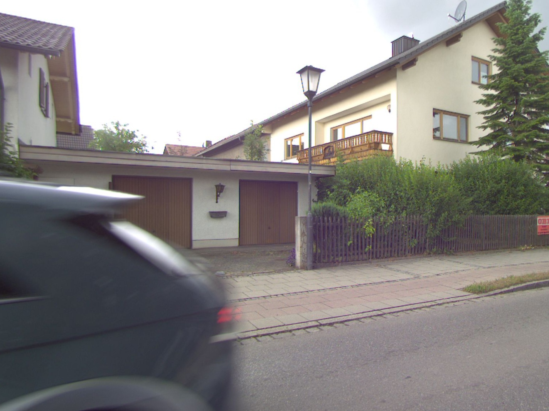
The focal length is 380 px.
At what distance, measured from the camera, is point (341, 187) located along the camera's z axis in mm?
12812

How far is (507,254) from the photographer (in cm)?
972

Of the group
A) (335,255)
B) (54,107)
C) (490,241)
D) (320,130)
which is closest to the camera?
(335,255)

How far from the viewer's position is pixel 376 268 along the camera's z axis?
7.97 meters

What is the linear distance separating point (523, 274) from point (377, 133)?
9085mm

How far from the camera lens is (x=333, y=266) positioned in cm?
822

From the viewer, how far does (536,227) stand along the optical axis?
12023mm

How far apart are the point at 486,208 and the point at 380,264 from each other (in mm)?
6494

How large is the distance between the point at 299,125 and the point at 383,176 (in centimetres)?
1143

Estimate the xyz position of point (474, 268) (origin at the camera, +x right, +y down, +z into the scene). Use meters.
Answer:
(4.25, 1.29, 7.74)

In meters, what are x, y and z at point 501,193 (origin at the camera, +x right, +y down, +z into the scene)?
(7.76, -0.39, 12.32)

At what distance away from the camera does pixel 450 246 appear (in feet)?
33.7

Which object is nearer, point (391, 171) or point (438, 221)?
point (438, 221)

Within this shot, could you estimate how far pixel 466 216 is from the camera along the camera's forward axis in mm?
10489

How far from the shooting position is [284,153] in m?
24.3

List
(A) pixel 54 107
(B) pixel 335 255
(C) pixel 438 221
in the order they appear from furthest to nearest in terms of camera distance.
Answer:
(A) pixel 54 107 > (C) pixel 438 221 > (B) pixel 335 255

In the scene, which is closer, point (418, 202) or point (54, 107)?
point (418, 202)

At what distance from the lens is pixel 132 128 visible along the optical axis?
29.0 metres

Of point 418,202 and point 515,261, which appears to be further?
point 418,202

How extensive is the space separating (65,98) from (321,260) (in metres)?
14.4

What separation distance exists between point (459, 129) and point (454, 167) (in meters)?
4.99

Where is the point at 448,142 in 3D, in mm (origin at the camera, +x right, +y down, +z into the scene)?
(7938, -2743, 16614)

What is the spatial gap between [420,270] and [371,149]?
603 centimetres
